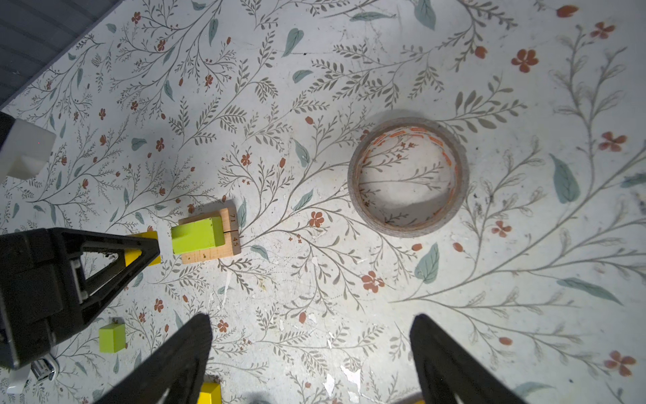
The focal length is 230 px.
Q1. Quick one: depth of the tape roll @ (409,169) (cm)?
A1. 20.2 centimetres

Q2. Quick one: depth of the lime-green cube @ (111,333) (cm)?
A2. 30.6 centimetres

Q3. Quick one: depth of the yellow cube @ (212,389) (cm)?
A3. 25.3 centimetres

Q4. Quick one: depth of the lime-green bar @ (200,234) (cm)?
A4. 24.2 centimetres

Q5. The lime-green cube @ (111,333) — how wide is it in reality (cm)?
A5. 3.5 centimetres

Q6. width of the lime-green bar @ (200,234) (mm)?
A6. 28 millimetres

